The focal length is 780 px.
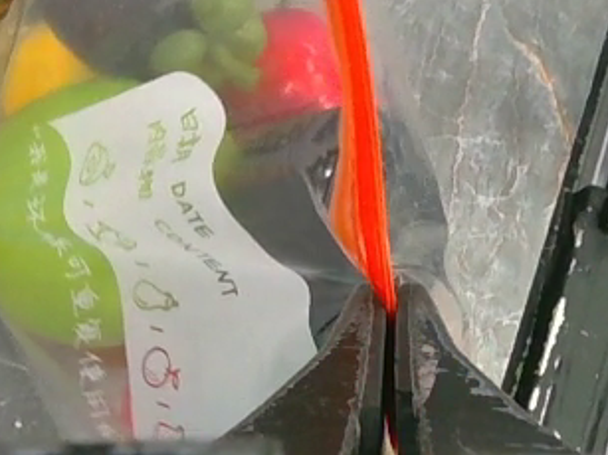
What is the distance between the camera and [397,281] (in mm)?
140

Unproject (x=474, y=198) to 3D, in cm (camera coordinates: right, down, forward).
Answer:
(9.8, -1.7, 43.6)

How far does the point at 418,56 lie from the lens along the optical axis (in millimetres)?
440

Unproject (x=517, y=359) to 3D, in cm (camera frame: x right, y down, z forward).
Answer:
(12.1, 7.5, 43.1)

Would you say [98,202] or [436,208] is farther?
[436,208]

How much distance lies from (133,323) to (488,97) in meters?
0.322

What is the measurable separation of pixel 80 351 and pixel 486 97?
0.320 m

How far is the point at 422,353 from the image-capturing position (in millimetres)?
104

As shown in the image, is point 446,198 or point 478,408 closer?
point 478,408

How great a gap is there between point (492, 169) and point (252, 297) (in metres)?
0.307

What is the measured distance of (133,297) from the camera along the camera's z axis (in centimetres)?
18.1

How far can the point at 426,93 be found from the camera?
0.438 metres

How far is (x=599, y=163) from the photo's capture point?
1.542 feet

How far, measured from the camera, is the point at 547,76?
469 millimetres

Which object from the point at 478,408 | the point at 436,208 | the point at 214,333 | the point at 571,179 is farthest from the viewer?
the point at 571,179

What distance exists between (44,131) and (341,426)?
13.8 cm

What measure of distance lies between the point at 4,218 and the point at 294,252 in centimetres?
8.1

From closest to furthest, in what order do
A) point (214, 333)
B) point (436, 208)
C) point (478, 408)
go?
point (478, 408)
point (214, 333)
point (436, 208)

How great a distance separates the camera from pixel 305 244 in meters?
0.165

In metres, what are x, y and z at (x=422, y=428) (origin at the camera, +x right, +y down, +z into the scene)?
(0.012, 0.021, 0.080)

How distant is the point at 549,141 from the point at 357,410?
0.409 metres

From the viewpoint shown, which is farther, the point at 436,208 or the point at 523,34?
the point at 523,34

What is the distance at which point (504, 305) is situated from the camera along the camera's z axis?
1.414 ft
